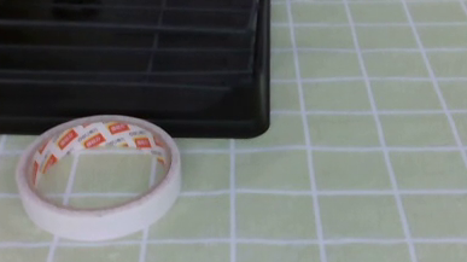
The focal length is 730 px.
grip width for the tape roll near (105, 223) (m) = 0.09
